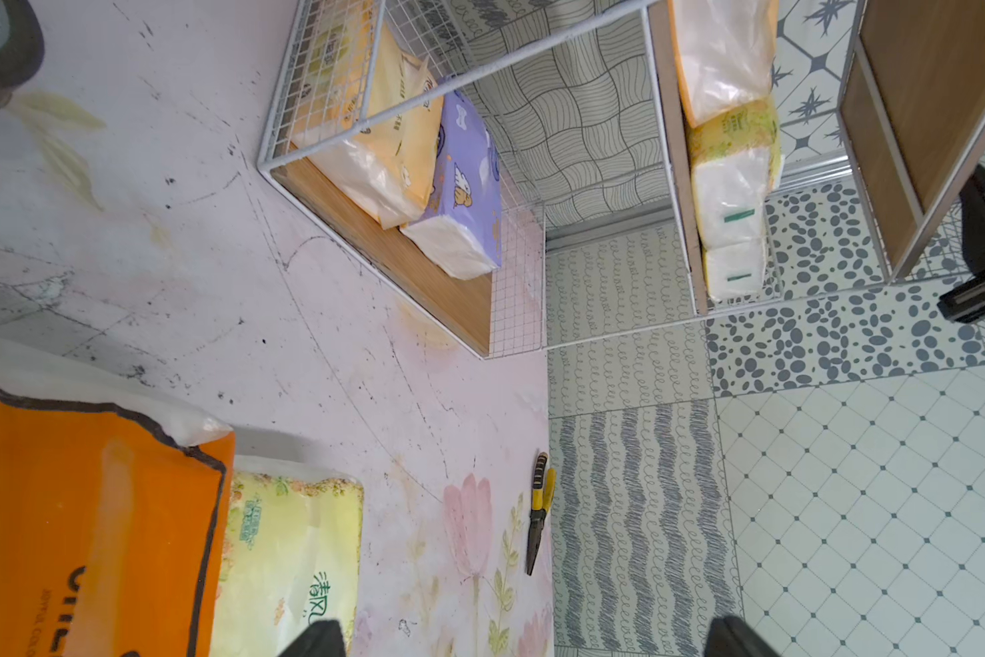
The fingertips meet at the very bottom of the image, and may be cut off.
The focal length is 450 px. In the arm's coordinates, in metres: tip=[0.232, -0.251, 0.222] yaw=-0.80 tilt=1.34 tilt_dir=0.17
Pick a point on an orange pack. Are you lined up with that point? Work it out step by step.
Orange pack: at (60, 512)
Going straight down, the gripper lands at: (173, 641)
Error right in the image ≈ -0.039 m
Error up in the image ≈ 0.028 m
Image right, in the arm's axes = (cos(yaw), sin(yaw)) = (cos(-0.80), sin(-0.80)) = (0.697, -0.717)
Image up, in the arm's axes = (-sin(yaw), cos(yaw)) = (0.717, 0.697)
Move = error right × image right + error up × image up = -0.039 × (0.697, -0.717) + 0.028 × (0.717, 0.697) = (-0.007, 0.047) m
New position = tip + move = (0.232, -0.251) + (-0.007, 0.047) = (0.225, -0.204) m
Distance to move = √((-0.007)² + 0.047²) = 0.048 m
Lined up (within 0.02 m)? 0.048 ≥ 0.02, so no
